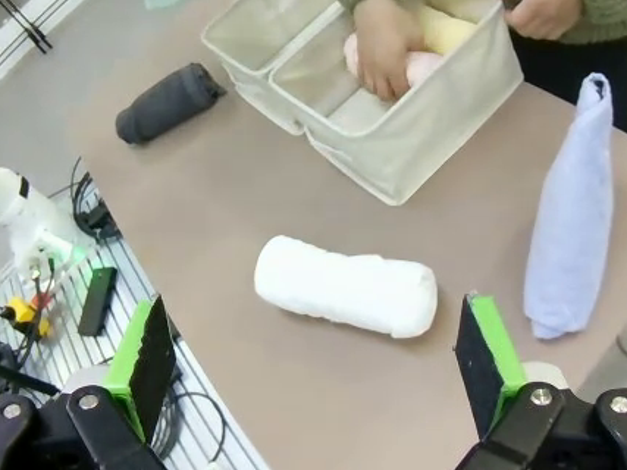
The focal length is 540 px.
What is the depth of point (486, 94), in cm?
67.8
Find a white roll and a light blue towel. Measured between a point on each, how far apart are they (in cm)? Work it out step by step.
White roll: at (376, 293), depth ≈ 55.3 cm
Light blue towel: at (564, 273), depth ≈ 48.2 cm
Offset in the image plane ≈ 18.5 cm
Depth offset = 55.3 - 48.2 = 7.1 cm
Distance = √(offset in the image plane² + depth offset²) = √(18.5² + 7.1²) = 19.8 cm
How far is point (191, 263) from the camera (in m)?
0.786
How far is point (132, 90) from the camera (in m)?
1.157
